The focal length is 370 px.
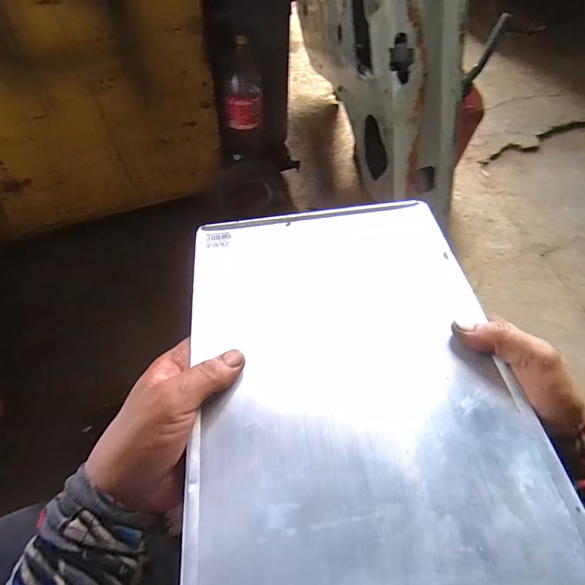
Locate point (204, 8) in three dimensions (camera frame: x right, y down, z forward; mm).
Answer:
(-167, -542, 704)

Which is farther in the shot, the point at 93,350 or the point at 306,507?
the point at 93,350

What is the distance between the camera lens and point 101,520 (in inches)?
8.31

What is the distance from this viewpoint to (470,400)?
257 mm

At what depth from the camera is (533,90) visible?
170.4cm

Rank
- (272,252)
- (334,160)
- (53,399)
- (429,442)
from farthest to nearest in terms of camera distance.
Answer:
(334,160) → (53,399) → (272,252) → (429,442)

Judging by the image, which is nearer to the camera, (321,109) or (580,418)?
(580,418)

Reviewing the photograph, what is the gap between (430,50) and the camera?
0.605 meters

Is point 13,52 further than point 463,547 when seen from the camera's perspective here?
Yes

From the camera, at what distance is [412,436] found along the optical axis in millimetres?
242

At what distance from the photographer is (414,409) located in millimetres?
256

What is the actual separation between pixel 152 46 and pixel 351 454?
31.70 inches

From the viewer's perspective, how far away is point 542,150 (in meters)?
1.505

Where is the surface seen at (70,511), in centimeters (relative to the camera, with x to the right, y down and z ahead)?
(-12.7, 12.5, 21.0)

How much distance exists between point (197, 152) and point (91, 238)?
37.3 centimetres

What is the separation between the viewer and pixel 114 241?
1007 millimetres

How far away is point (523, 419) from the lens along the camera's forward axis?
0.815ft

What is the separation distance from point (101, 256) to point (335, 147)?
880 millimetres

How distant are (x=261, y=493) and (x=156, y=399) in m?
0.086

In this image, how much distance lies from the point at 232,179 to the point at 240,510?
35.46 inches

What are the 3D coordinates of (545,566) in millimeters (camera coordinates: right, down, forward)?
(139, 151, 203)

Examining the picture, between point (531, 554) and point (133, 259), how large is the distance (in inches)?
40.45

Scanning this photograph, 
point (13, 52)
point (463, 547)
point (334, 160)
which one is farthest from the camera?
point (334, 160)
